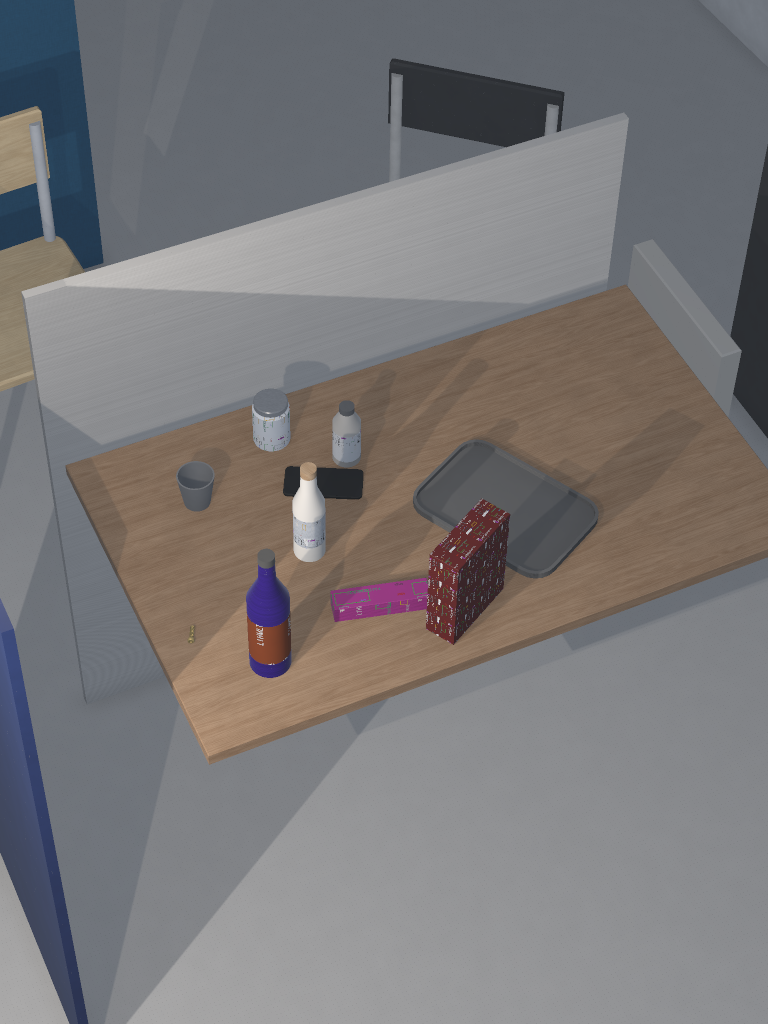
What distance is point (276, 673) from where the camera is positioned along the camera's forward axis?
3.872 metres

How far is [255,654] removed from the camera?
3839 millimetres

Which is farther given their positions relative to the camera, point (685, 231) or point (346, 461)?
point (685, 231)

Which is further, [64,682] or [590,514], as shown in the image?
[64,682]

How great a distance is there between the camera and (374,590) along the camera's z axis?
13.002 feet

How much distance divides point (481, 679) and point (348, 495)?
0.993 metres

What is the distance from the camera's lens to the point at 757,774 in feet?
15.893

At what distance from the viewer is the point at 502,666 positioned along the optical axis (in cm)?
502.6

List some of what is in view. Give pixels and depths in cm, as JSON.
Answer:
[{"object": "box", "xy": [379, 599], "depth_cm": 395.0}]

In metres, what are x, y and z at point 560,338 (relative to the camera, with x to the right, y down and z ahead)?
(0.362, -0.356, 4.445)

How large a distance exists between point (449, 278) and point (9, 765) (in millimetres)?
1361

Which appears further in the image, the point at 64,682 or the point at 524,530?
the point at 64,682

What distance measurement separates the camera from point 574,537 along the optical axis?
13.443 ft

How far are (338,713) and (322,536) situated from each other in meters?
0.355

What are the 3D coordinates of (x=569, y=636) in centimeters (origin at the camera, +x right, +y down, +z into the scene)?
(43.6, 29.2, 508.6)

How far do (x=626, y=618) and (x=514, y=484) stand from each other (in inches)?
40.99

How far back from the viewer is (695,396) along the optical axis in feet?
14.254

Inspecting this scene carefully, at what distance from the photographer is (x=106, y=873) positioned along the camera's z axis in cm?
465.3
